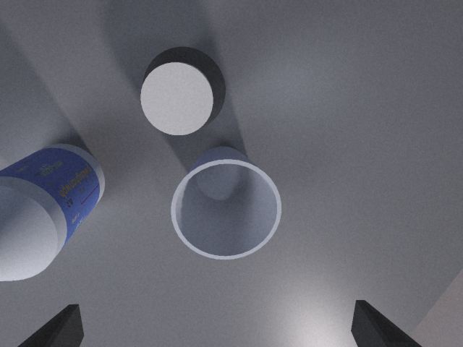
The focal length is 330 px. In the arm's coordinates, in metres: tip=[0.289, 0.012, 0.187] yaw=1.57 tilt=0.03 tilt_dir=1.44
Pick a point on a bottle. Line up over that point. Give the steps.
Bottle: at (182, 91)
Spot straight below the gripper: (213, 169)
Gap right in the picture ~ -0.014 m
Gap up in the picture ~ 0.081 m
Picture right, in the arm's axes = (cos(yaw), sin(yaw)) = (cos(1.57), sin(1.57)) = (0.001, 1.000)
Picture up, in the arm's axes = (-sin(yaw), cos(yaw)) = (-1.000, 0.001)
Move = gap right * picture right + gap up * picture up = -0.014 * (0.001, 1.000) + 0.081 * (-1.000, 0.001) = (-0.081, -0.014) m
Target = tip + move = (0.289, 0.012) + (-0.081, -0.014) = (0.208, -0.002) m
Length of the move = sqrt((-0.081)**2 + (-0.014)**2) = 0.082 m
Lined up already (within 0.02 m)? 0.082 >= 0.02, so no
